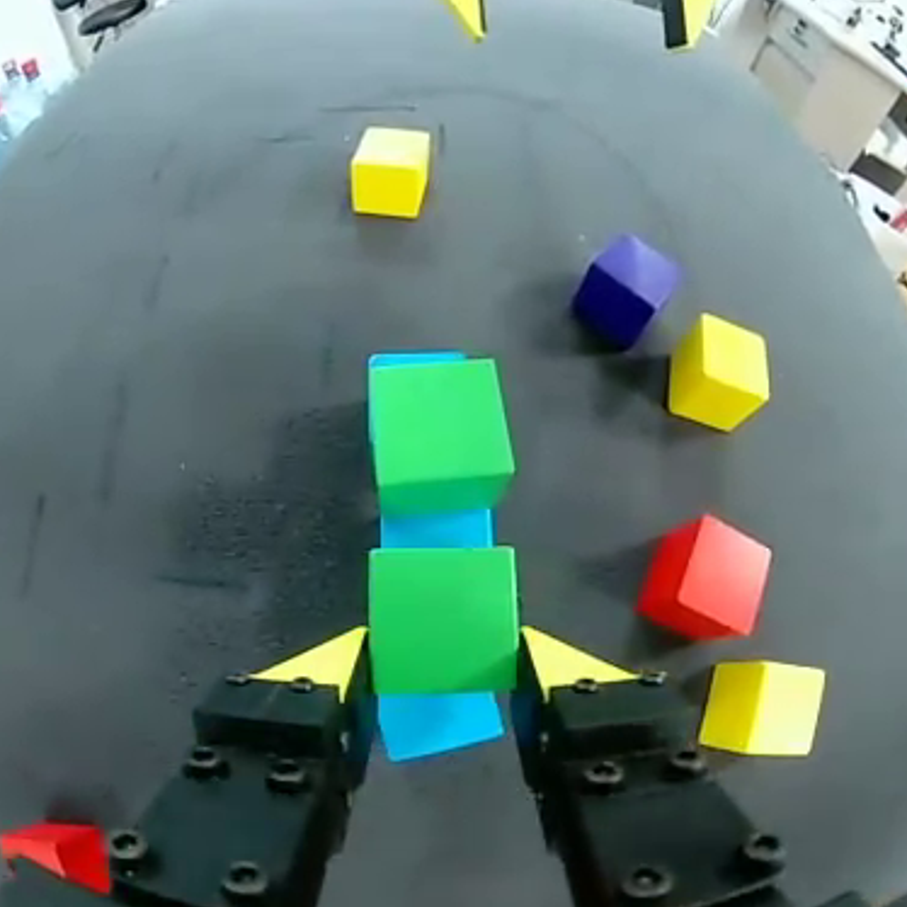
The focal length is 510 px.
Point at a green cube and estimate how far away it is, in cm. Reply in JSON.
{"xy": [445, 607], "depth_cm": 9.9}
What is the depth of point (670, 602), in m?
0.14
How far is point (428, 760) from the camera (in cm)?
13.6
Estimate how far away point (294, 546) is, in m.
0.16
